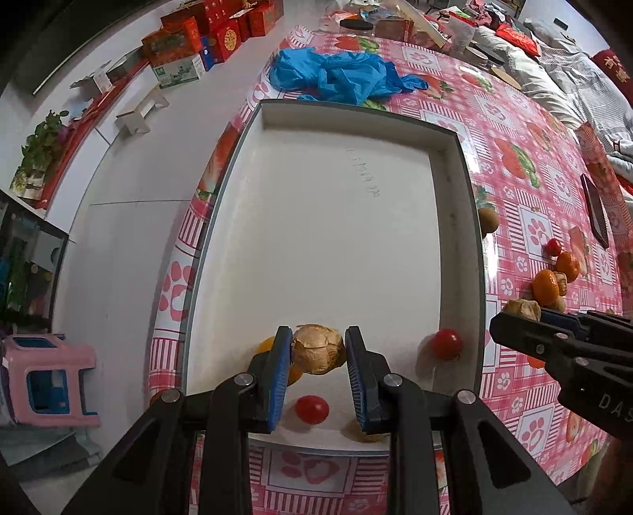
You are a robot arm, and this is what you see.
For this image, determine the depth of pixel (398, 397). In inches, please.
Depth: 2.8 inches.
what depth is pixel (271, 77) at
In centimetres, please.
About 24.4 centimetres.
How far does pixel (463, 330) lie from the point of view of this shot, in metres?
Somewhere near 0.174 metres.
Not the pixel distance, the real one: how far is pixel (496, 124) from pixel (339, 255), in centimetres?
Close to 36.4 centimetres.
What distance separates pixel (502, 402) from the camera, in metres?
Depth: 0.163 metres.
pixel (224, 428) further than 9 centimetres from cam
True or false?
False
